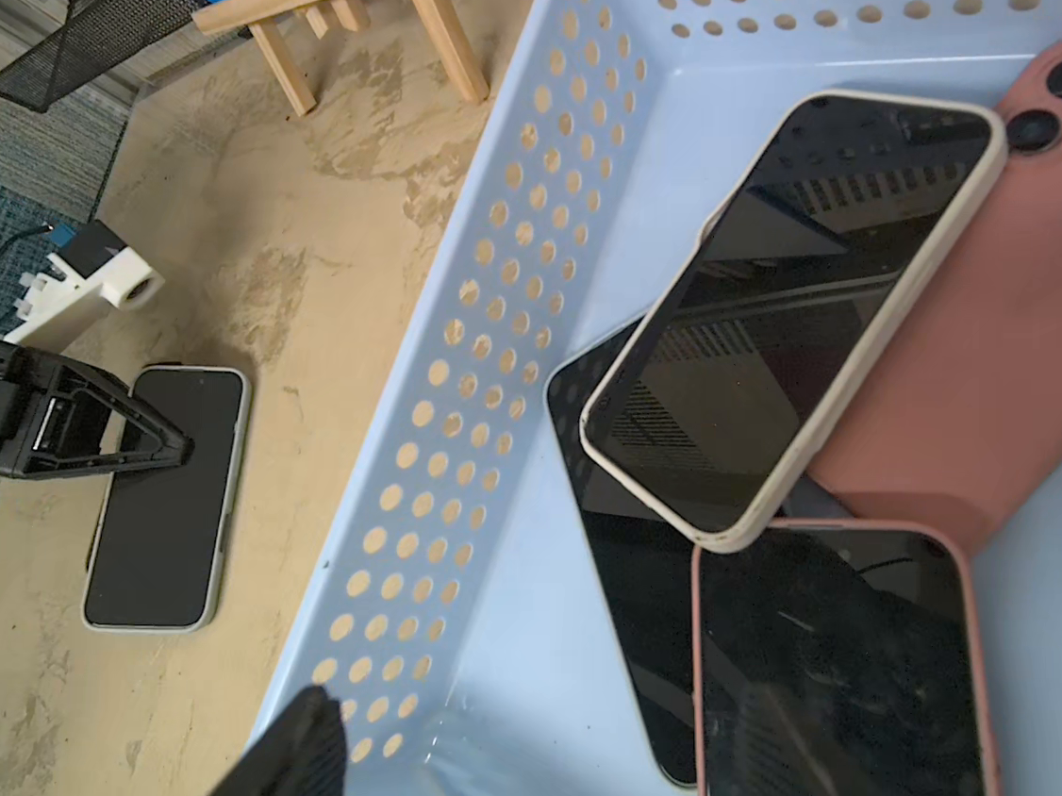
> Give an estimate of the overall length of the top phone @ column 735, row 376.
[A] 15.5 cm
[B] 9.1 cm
[A] 15.5 cm
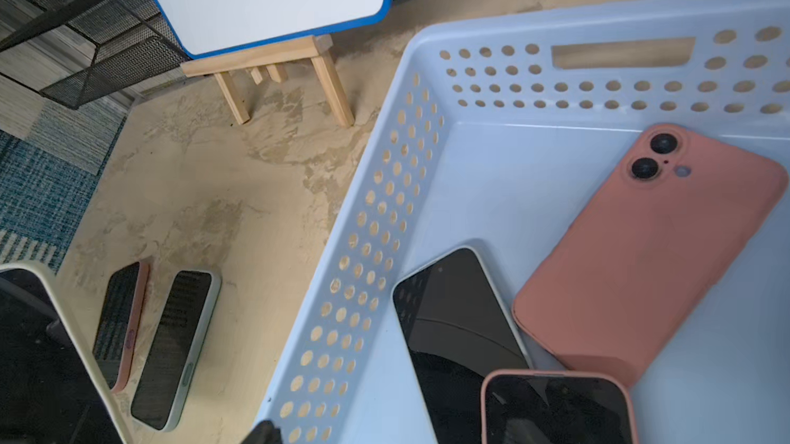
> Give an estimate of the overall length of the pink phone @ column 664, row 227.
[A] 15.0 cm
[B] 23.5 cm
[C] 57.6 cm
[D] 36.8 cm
[A] 15.0 cm
